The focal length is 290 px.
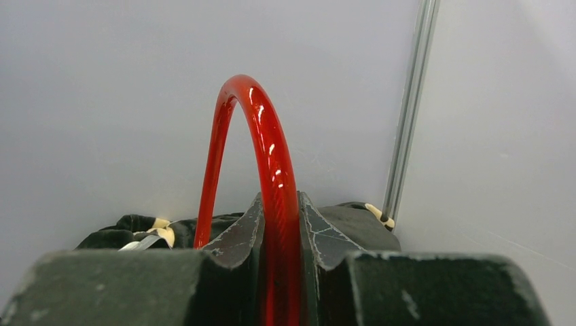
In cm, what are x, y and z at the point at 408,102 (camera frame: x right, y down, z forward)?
(30.4, -15.3, 73.0)

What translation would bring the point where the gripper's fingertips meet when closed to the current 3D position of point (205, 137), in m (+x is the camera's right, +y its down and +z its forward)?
(-0.150, -0.066, 0.400)

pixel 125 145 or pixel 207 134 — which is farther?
pixel 207 134

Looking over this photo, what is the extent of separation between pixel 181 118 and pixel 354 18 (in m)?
0.414

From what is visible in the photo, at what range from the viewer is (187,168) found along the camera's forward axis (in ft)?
1.799

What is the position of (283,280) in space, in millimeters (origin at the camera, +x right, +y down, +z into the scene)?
(-1, 43, 107)

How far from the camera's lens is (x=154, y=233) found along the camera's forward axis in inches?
18.72

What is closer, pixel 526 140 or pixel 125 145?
pixel 125 145

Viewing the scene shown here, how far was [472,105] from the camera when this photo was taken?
614 mm

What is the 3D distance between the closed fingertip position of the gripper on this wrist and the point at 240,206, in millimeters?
485

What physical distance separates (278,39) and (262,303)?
1.807 ft

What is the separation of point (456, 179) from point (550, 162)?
171mm

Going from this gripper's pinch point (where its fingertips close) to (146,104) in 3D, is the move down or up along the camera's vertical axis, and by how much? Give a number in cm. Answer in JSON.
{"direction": "up", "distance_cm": 11.7}

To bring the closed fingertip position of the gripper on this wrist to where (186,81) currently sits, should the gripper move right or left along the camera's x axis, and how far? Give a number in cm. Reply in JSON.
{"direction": "left", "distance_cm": 17.2}

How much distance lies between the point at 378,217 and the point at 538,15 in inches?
19.75

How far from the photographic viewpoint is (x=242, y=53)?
0.538 meters

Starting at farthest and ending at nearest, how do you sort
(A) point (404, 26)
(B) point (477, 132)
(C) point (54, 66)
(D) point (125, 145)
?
(A) point (404, 26) → (B) point (477, 132) → (D) point (125, 145) → (C) point (54, 66)

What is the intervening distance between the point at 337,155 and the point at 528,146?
1.183 ft

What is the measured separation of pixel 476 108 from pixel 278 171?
64.6 cm

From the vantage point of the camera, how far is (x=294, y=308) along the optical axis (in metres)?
0.107

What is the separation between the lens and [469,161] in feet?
2.052

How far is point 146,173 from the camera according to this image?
51.9 centimetres

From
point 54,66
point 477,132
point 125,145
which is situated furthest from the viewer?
point 477,132

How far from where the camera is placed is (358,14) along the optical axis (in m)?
0.622

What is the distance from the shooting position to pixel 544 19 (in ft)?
1.652

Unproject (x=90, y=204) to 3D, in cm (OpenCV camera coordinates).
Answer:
(-33.2, 6.8, 49.2)

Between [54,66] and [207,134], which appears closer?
[54,66]
